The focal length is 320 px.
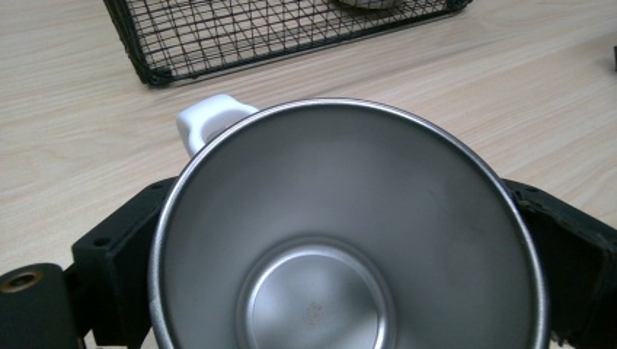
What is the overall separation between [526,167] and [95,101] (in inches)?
12.19

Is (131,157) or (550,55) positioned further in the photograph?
(550,55)

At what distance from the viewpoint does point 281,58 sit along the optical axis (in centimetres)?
26.7

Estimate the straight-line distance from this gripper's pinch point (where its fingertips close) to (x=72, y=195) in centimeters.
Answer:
16.8

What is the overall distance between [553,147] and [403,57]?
13.5 cm

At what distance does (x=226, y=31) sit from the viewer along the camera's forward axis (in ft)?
0.917

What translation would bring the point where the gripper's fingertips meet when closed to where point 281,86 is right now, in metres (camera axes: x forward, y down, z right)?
(0.135, -0.077, -0.031)

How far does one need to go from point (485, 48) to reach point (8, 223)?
14.98 inches

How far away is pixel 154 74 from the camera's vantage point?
0.779 feet

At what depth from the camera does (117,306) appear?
0.197 feet

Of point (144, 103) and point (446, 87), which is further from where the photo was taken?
point (446, 87)

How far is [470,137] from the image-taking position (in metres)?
0.228

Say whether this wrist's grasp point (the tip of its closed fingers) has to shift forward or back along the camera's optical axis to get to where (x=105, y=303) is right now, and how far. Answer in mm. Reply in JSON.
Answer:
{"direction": "back", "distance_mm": 53}

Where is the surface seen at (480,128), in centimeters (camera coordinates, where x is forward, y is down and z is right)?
(23.3, -3.4, 12.8)

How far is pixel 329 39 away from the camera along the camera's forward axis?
0.277 m

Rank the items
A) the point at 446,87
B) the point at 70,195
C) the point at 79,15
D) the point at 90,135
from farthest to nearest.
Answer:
the point at 79,15 → the point at 446,87 → the point at 90,135 → the point at 70,195

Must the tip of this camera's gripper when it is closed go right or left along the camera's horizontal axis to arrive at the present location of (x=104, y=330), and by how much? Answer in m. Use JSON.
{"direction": "left", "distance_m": 0.051}

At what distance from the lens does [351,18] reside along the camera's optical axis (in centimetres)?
30.5

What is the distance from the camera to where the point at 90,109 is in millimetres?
225

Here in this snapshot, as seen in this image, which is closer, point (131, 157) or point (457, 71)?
point (131, 157)

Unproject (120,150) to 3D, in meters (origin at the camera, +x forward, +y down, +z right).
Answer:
(0.207, -0.016, -0.124)

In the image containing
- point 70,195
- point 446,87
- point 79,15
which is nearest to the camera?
point 70,195

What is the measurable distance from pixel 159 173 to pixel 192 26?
0.161 metres

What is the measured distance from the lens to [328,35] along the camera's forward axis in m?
0.288

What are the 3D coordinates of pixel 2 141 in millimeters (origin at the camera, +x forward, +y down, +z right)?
(206, -22, -201)

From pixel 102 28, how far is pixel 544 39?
41.7 cm

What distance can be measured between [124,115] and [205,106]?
16.5cm
